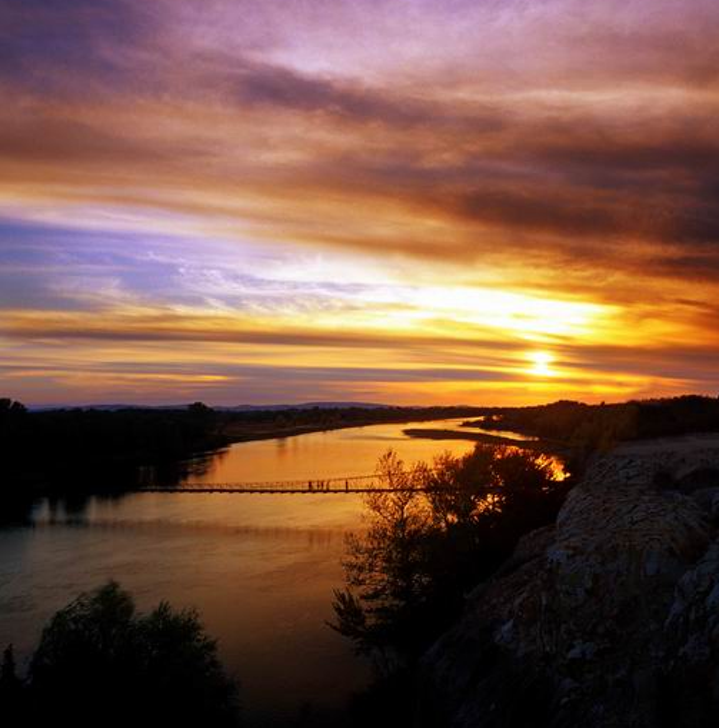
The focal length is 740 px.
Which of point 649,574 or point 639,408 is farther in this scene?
point 639,408

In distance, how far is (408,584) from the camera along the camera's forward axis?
24.1 metres

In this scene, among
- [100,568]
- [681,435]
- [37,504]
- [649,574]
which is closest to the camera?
[649,574]

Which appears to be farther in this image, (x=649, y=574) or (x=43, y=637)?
(x=43, y=637)

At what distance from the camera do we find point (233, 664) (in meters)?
23.3

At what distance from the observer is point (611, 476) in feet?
54.8

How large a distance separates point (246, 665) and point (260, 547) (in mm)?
19853

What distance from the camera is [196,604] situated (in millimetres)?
30165

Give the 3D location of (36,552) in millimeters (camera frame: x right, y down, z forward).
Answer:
(-17514, 10245, 40520)

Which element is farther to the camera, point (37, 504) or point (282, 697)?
point (37, 504)

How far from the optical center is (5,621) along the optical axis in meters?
27.9

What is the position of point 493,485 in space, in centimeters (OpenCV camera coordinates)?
(624, 565, 3428)

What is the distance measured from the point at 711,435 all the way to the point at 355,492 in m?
40.5

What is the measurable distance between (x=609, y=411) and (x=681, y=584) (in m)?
55.4

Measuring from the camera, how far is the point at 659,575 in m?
9.68

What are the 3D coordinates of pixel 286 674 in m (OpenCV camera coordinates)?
(-2.22, 9.45, 22.47)

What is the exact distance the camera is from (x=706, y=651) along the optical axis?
7855mm

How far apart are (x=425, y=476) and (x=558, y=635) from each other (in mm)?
25369

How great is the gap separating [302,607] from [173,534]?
64.5ft

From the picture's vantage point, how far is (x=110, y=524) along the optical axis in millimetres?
50400

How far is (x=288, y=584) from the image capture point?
33.0m

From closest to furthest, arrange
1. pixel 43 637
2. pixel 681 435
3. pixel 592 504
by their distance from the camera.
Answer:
pixel 592 504
pixel 43 637
pixel 681 435

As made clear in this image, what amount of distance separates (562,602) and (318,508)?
47834 millimetres
